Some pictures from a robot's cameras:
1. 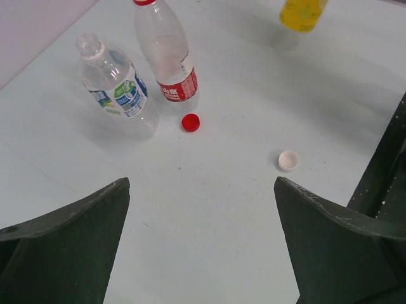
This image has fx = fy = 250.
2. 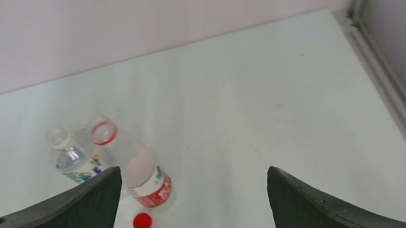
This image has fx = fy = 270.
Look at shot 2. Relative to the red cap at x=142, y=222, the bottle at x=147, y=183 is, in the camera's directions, 24 mm to the right, 80 mm up and 90 mm back.
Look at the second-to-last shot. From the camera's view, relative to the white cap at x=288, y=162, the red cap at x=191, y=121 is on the left.
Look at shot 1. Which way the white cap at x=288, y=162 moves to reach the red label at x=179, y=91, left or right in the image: left.
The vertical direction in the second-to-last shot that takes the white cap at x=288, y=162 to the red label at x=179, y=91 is up.
